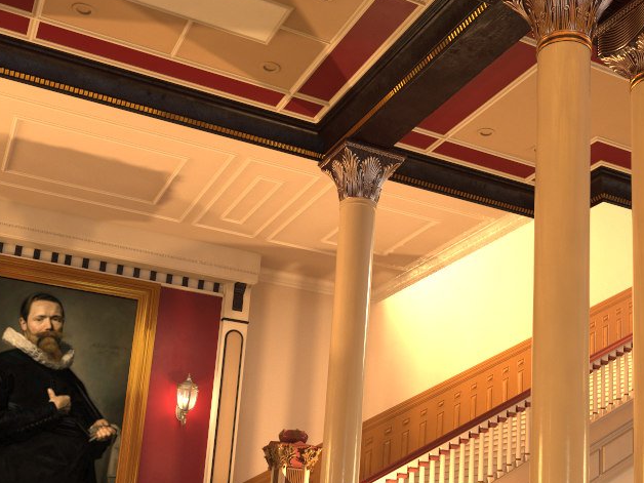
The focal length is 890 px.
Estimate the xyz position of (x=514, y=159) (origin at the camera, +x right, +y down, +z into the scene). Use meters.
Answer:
(2.02, -0.86, 9.44)

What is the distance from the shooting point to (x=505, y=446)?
12398 mm

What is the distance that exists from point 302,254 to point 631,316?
718cm

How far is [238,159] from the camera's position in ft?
33.7

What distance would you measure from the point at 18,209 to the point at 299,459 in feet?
17.7

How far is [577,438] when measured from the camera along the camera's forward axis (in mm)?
5013

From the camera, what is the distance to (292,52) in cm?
798

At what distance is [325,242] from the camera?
40.9 feet

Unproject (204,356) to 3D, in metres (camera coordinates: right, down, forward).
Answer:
(-1.63, 1.64, 12.76)

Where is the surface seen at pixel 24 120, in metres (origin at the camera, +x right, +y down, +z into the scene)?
(-3.08, -1.22, 9.82)

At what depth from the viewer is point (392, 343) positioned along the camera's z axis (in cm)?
1431

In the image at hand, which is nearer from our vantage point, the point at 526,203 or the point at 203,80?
the point at 203,80

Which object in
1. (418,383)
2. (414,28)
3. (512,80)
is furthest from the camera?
(418,383)

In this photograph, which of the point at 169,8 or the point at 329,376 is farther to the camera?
the point at 329,376

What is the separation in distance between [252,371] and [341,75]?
6.14 metres

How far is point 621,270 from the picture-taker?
16.8 metres

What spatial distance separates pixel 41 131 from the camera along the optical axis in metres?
10.0

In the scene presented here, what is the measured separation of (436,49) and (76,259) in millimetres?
6938

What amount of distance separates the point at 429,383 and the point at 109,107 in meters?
7.28

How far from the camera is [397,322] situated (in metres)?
14.5

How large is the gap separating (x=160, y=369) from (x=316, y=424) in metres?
2.54

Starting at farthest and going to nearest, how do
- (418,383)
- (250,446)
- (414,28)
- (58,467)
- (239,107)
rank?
(418,383)
(250,446)
(58,467)
(239,107)
(414,28)

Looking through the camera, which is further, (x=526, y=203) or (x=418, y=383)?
(x=418, y=383)
